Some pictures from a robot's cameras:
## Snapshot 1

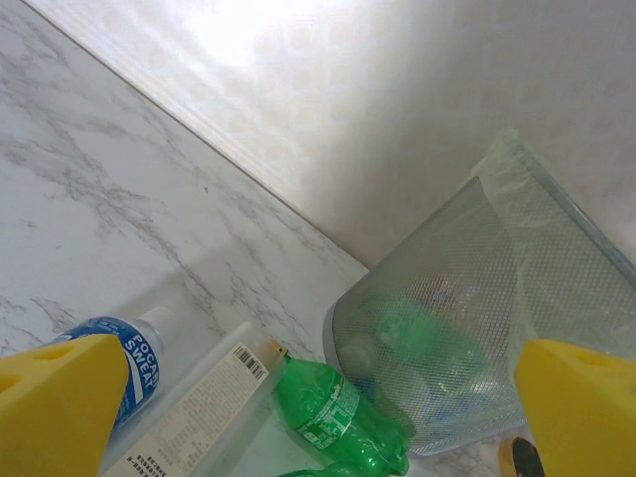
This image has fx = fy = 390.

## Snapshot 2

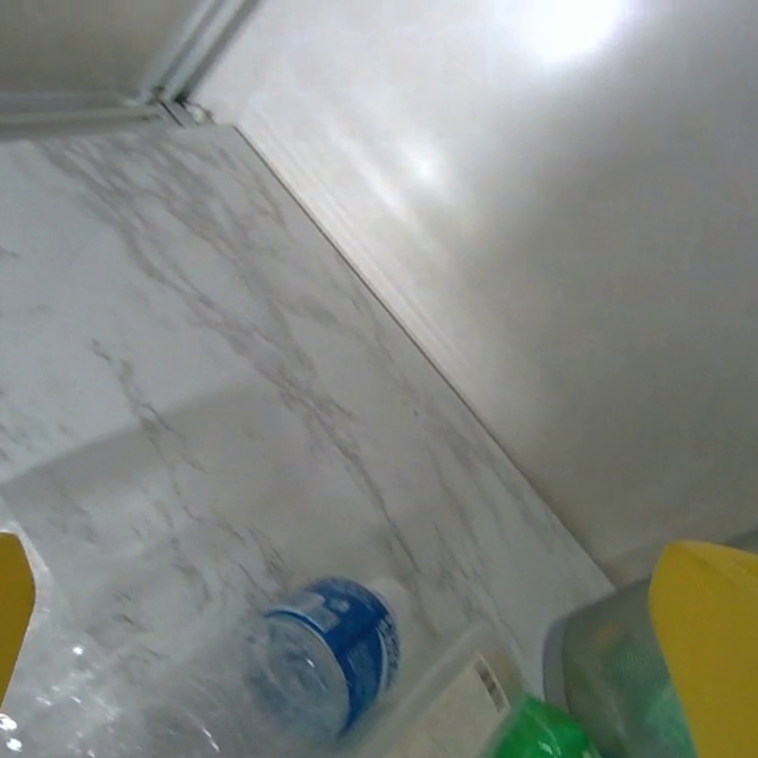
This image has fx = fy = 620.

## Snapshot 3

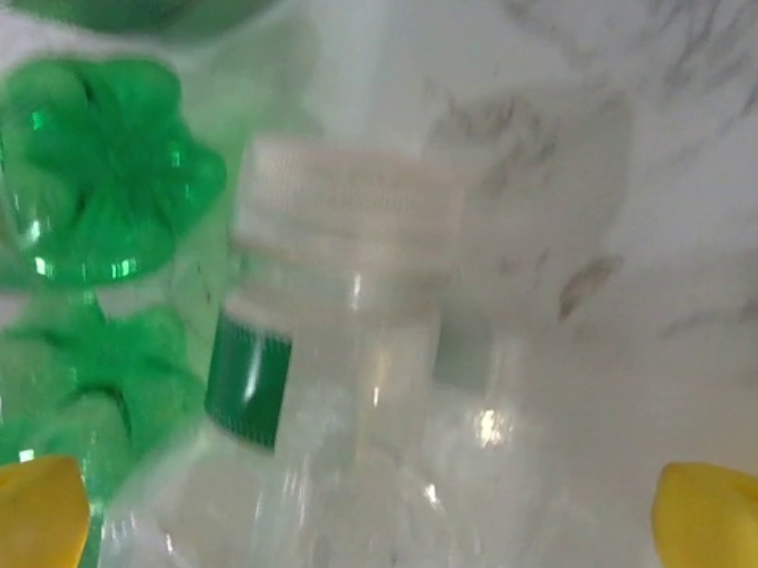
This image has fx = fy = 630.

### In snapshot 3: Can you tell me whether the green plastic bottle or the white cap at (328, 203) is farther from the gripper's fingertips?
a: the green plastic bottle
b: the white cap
a

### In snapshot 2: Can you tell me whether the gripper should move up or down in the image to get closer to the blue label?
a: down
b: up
a

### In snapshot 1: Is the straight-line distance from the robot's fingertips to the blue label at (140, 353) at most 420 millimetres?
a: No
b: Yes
b

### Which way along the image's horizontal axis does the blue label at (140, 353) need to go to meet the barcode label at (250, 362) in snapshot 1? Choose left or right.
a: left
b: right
b

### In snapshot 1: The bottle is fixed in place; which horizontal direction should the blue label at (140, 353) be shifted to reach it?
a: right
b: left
a

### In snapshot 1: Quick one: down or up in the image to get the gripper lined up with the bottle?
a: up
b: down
b

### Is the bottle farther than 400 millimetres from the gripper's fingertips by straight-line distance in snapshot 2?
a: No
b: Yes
a

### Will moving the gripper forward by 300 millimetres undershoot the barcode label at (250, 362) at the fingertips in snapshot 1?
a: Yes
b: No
b

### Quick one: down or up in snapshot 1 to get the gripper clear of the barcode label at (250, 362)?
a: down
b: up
b

